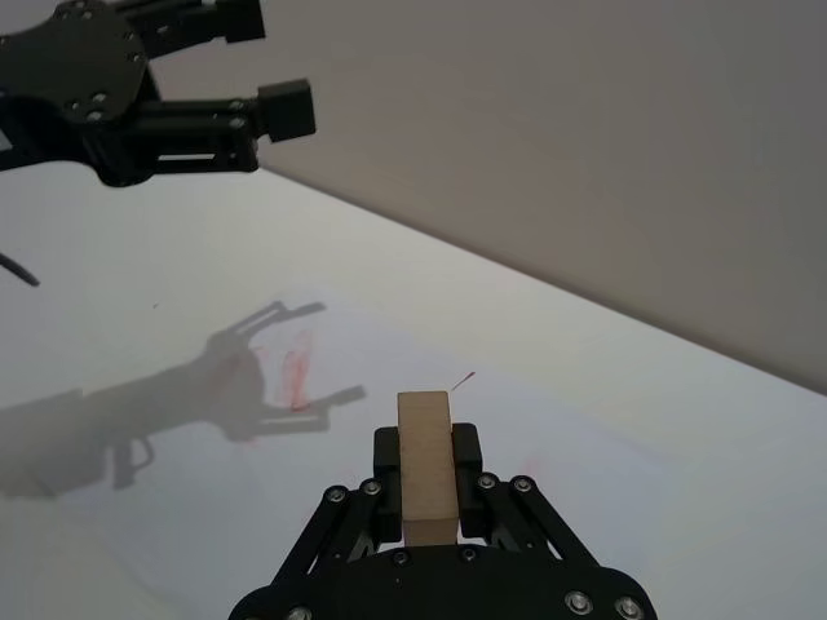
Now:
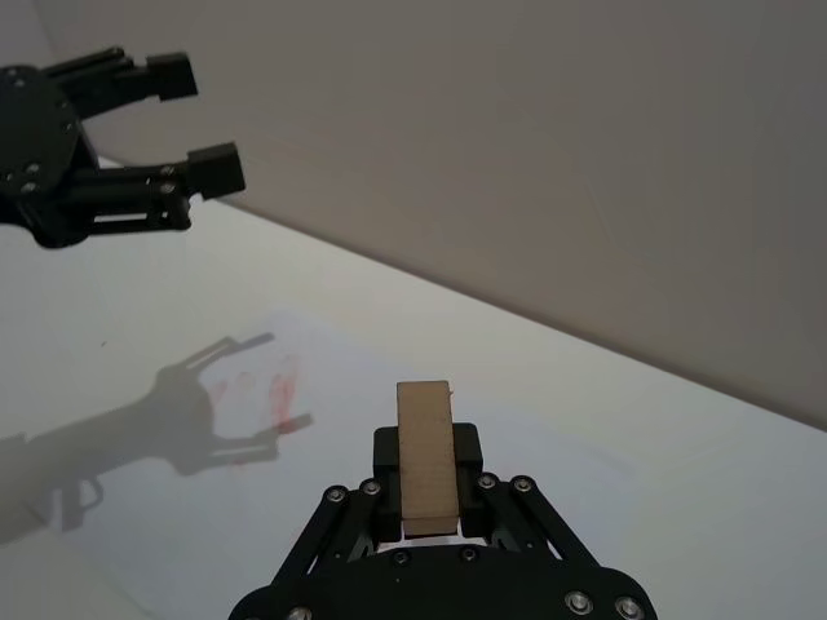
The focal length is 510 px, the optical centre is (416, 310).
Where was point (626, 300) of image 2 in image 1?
[702, 282]
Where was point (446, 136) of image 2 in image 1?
[515, 99]
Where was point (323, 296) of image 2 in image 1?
[376, 266]
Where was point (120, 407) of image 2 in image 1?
[171, 369]
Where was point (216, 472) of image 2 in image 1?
[265, 439]
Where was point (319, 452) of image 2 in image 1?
[371, 426]
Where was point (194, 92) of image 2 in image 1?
[261, 35]
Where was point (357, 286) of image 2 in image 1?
[411, 257]
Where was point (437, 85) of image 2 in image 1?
[509, 43]
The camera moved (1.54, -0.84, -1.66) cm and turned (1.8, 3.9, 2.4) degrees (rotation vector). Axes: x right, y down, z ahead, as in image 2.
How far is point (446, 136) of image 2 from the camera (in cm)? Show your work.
In image 1: (515, 99)
Lens distortion: small
With the camera's turn undone = (515, 99) rotated by (-1.8, -3.9, -2.4) degrees = (470, 116)
Shift in x = 470 − 446 = 24 px
Pixels from centre = 470 − 416 = 54 px
Depth = (focal length × move right − pixels from centre × move ahead) ÷ shift = (510 × 1.54 − 54 × (-1.66)) ÷ 24 = (785.4 − (-89.64)) ÷ 24 = 875.04 ÷ 24 = 36.5 cm
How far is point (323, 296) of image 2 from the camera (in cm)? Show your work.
In image 1: (376, 266)
Lens distortion: small
With the camera's turn undone = (376, 266) rotated by (-1.8, -3.9, -2.4) degrees = (339, 284)
Shift in x = 339 − 323 = 16 px
Pixels from centre = 339 − 416 = -77 px
Depth = (focal length × move right − pixels from centre × move ahead) ÷ shift = (510 × 1.54 − (-77) × (-1.66)) ÷ 16 = (785.4 − 127.82) ÷ 16 = 657.58 ÷ 16 = 41.1 cm
